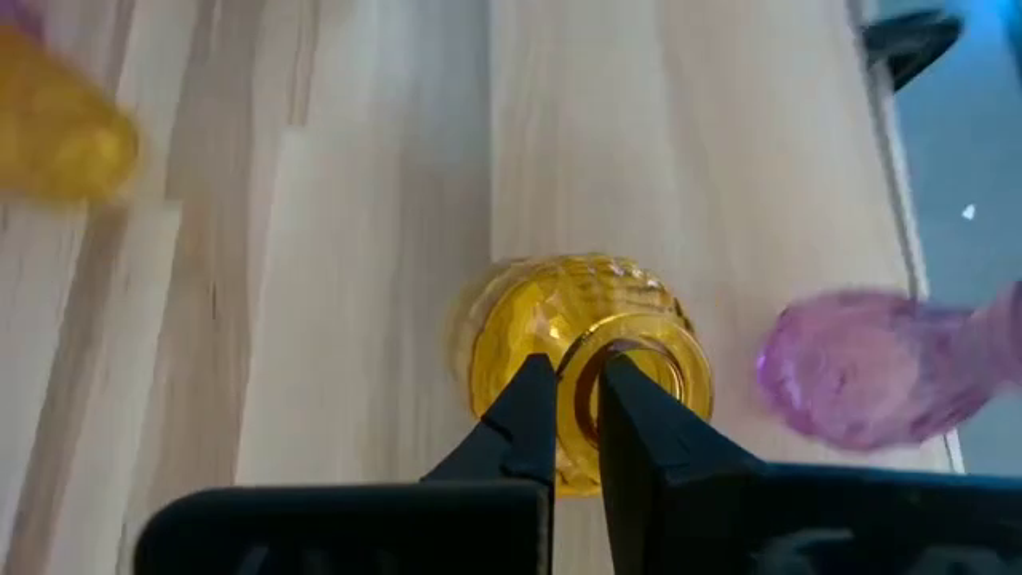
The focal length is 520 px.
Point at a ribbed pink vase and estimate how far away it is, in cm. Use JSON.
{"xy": [885, 364], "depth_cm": 16.1}
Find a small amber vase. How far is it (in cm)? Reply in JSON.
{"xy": [580, 309], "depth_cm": 11.3}
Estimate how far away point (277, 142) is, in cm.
27.7
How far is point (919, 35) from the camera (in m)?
0.30
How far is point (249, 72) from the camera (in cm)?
28.6
